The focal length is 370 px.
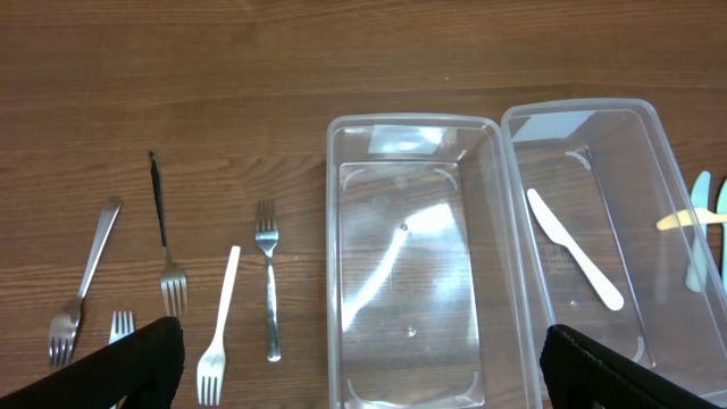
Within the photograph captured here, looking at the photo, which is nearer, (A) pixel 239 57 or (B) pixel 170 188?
(B) pixel 170 188

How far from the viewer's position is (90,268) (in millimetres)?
409

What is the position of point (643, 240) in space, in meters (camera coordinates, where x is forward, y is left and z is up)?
(0.442, -0.336, -0.042)

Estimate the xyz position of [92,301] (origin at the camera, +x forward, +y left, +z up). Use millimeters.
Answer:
(401, 299, -105)

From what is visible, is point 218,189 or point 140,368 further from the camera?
point 218,189

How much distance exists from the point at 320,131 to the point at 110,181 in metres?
0.261

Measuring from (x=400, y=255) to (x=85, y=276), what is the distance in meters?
0.356

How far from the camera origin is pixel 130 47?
493 millimetres

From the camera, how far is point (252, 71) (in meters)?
0.499

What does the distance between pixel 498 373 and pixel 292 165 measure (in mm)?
346

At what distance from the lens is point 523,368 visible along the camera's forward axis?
1.289ft

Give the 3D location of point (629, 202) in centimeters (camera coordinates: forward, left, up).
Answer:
(45.5, -33.0, 0.3)

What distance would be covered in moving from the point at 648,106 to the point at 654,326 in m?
0.259

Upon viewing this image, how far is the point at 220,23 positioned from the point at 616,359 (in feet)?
1.923

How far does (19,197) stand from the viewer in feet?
1.396

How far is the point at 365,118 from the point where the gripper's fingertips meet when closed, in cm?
31.2

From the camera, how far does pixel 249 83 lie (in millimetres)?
493

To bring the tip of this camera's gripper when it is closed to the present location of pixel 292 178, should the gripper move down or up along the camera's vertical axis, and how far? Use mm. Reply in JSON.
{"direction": "up", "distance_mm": 67}

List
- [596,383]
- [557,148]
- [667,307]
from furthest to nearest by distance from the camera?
[557,148] > [667,307] > [596,383]

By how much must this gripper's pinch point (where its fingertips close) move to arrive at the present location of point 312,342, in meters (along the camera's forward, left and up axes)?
(0.314, 0.057, -0.118)

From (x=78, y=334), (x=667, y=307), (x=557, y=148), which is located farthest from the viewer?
(x=557, y=148)

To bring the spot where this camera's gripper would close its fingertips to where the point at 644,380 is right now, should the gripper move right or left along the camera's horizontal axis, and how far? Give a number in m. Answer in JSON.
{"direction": "right", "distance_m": 0.051}

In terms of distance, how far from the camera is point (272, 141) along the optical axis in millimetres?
472

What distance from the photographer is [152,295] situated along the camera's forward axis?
1.337 feet

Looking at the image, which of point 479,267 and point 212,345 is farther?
point 479,267

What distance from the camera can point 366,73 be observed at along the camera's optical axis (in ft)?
1.681

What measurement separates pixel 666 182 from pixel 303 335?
0.437 m
